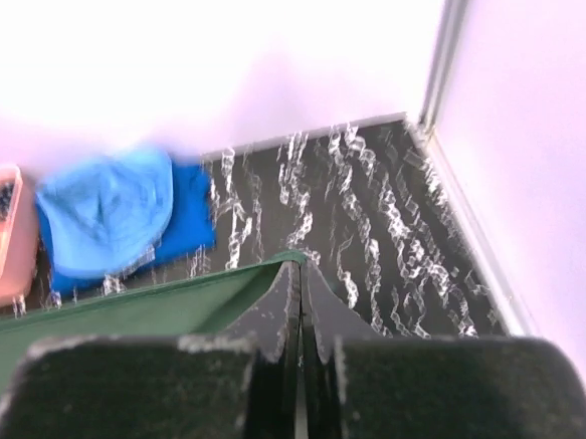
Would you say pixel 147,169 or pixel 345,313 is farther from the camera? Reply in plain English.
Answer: pixel 147,169
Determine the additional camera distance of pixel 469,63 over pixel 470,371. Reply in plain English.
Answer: Pixel 469,63 is farther by 58 centimetres.
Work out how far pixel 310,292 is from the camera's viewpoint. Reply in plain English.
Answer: It's about 11 centimetres away.
